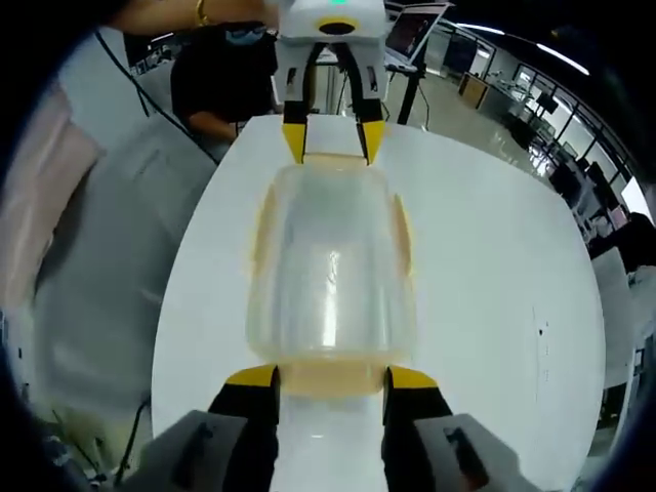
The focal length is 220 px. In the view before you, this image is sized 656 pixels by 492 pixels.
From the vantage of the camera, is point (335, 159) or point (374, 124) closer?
point (374, 124)

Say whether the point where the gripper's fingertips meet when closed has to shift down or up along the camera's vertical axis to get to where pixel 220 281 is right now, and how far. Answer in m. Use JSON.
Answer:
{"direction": "up", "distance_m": 0.032}

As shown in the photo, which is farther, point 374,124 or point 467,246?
point 467,246

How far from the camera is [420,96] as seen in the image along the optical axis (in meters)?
2.379

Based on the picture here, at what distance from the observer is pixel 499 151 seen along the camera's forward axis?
1.942 meters

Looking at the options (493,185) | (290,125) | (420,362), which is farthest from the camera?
(493,185)

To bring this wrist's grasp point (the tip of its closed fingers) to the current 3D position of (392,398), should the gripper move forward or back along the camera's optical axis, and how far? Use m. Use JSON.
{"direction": "back", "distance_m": 0.045}

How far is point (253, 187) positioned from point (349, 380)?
29.9 cm

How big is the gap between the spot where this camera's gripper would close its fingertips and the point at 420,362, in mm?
134

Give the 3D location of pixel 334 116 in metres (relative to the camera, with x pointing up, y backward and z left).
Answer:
(0.352, -0.435, -0.012)

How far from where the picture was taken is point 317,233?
0.680 ft

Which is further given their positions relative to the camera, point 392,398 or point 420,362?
point 420,362

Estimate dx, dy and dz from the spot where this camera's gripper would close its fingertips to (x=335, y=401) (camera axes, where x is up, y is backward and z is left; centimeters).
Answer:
(-8.6, -6.0, 0.5)

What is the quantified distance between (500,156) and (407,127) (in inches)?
105.28

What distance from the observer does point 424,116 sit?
79.43 inches

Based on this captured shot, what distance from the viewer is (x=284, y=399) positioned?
0.607 ft

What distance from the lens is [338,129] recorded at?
39.8cm

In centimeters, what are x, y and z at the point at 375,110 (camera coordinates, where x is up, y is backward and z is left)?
(13.6, -15.5, -4.1)

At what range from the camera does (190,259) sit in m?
0.247

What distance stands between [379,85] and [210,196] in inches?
11.35

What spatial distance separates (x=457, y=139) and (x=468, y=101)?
2680 mm

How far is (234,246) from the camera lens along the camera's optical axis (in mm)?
259

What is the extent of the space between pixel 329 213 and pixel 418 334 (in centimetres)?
16.6

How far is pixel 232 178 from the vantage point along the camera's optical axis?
316 mm

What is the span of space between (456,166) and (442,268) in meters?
0.274

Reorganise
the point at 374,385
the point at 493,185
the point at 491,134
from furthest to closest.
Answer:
the point at 491,134
the point at 493,185
the point at 374,385

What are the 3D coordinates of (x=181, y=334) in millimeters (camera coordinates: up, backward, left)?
(-86, -203, 176)
